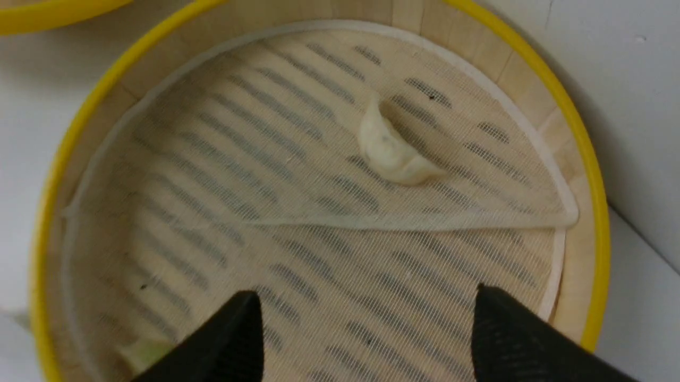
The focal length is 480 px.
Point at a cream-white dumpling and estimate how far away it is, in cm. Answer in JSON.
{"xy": [393, 152], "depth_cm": 27.5}
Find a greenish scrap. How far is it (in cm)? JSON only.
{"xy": [143, 353], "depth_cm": 24.0}
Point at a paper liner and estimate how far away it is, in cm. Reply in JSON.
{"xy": [318, 254], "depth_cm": 26.5}
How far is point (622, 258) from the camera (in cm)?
29.0
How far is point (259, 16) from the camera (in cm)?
27.5
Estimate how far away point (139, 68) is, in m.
0.259
